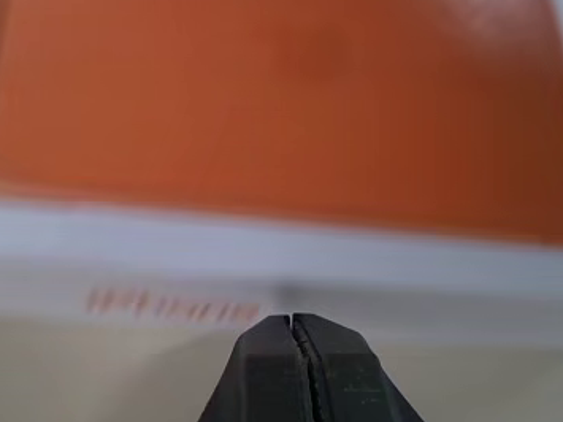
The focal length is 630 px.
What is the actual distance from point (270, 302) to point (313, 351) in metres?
0.023

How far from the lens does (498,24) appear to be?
5.31 inches

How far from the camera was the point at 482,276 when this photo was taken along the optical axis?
4.11 inches

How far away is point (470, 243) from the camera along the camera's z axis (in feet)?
0.347

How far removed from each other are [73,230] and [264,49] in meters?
0.047

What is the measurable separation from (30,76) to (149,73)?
19 millimetres

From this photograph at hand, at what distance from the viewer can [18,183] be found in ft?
0.291

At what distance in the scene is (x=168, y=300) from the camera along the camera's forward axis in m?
0.096

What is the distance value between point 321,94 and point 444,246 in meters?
0.033

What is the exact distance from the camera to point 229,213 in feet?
0.310

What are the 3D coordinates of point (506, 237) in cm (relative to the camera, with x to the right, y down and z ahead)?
(3.8, 0.5, 10.9)

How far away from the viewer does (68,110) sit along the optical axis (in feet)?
0.316

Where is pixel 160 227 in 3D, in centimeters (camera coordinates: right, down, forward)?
(-1.8, 0.2, 9.1)

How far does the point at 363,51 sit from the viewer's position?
11.9 centimetres

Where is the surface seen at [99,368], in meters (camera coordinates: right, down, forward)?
(-0.031, 0.026, 0.101)

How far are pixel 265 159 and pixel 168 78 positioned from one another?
0.021 metres

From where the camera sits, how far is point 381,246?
3.91 inches
